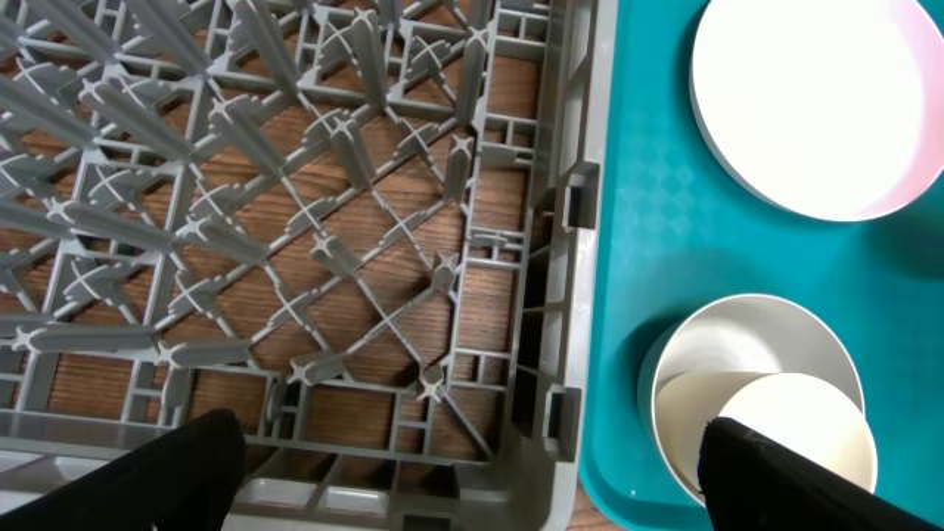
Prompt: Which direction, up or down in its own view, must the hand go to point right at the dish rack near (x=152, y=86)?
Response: up

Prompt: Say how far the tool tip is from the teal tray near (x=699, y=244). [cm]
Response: 26.5

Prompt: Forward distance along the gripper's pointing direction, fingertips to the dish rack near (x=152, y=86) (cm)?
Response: 21.9

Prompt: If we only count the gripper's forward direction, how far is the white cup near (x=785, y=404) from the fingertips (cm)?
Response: 9.1

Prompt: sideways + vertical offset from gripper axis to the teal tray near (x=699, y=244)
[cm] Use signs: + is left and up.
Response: [-14.7, -5.1]

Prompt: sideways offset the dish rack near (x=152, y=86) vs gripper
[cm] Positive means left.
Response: +18.4

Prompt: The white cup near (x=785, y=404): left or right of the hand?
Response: right

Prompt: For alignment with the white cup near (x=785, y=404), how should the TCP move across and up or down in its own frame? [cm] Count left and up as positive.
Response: [-13.8, -7.4]

